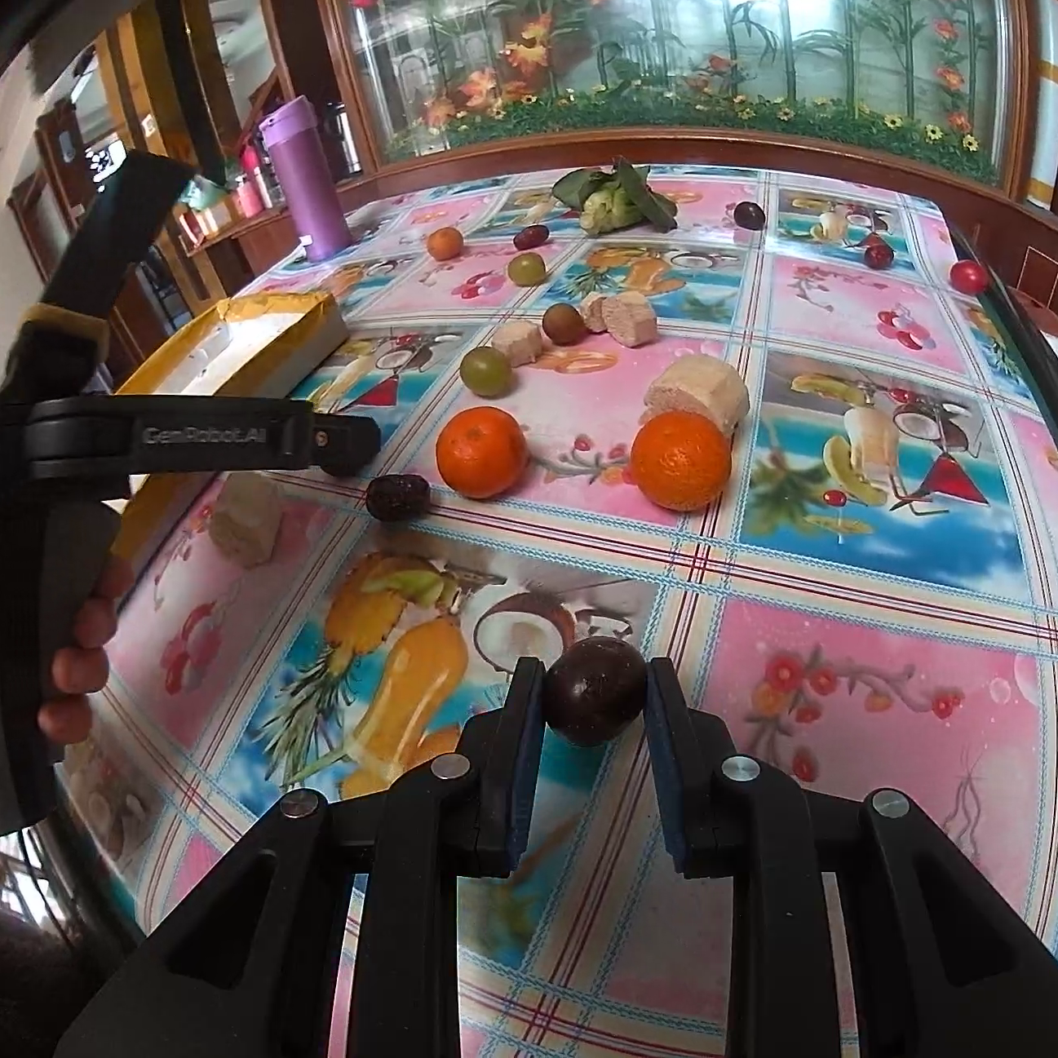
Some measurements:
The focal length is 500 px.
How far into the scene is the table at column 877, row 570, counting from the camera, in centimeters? 15.4 cm.
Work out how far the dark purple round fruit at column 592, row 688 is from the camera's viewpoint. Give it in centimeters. 10.6 cm.
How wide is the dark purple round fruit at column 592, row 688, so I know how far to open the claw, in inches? 1.1 in.
